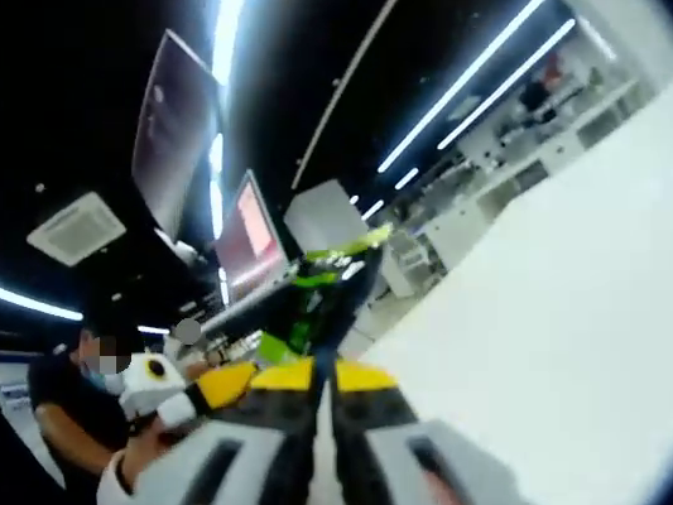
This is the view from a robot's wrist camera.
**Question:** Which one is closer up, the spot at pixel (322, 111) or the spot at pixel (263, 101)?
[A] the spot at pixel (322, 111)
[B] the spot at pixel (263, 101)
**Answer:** [B] the spot at pixel (263, 101)

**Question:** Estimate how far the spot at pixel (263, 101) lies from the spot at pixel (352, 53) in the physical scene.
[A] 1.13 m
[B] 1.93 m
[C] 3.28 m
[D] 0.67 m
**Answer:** [A] 1.13 m

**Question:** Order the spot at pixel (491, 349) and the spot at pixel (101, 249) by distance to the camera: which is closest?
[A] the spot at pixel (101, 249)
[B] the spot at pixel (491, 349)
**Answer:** [B] the spot at pixel (491, 349)

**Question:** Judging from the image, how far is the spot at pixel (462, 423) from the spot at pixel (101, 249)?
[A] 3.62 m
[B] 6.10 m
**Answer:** [A] 3.62 m

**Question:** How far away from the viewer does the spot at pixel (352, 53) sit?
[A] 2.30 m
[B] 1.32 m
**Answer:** [A] 2.30 m

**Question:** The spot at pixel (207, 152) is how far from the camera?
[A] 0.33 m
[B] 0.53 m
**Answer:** [B] 0.53 m

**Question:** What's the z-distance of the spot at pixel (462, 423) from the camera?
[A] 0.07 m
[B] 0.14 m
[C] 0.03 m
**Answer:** [B] 0.14 m

